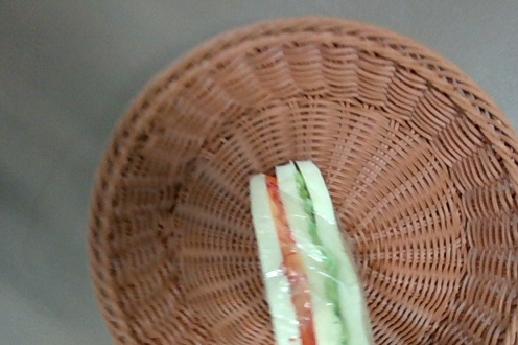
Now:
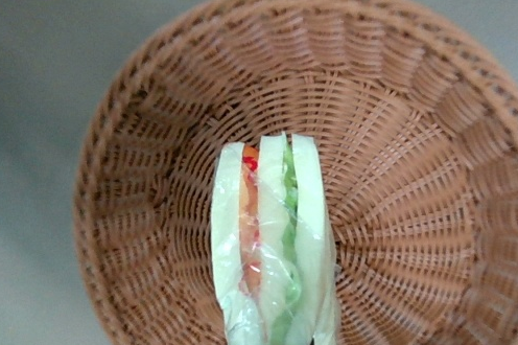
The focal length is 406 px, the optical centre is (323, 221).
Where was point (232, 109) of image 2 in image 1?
[226, 141]
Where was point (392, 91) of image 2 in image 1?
[369, 106]
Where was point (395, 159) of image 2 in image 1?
[381, 166]
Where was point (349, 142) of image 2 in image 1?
[337, 157]
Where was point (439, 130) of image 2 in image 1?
[416, 135]
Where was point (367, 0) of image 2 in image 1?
[338, 30]
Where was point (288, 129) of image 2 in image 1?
[281, 152]
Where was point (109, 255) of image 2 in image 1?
[126, 292]
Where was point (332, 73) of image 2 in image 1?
[313, 97]
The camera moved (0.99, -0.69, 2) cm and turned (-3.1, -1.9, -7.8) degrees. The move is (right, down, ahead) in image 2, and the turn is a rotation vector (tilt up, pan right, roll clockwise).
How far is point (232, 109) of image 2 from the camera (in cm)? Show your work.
Same point in image 1: (226, 141)
Lens distortion: small
With the camera's turn undone = (226, 141) rotated by (3.1, 1.9, 7.8) degrees = (252, 107)
Parallax in x = 252 - 232 = 20 px
Pixels from centre = 252 - 323 = -71 px
Depth = (focal length * move right - pixels from centre * move ahead) / parallax = (406 * 0.99 - (-71) * 2) / 20 = (401.94 - (-142)) / 20 = 543.94 / 20 = 27.2 cm
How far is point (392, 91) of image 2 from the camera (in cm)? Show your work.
Same point in image 1: (369, 106)
Lens distortion: small
With the camera's turn undone = (369, 106) rotated by (3.1, 1.9, 7.8) degrees = (401, 90)
Parallax in x = 401 - 392 = 9 px, too small to triangulate
Depth: about 25.0 cm
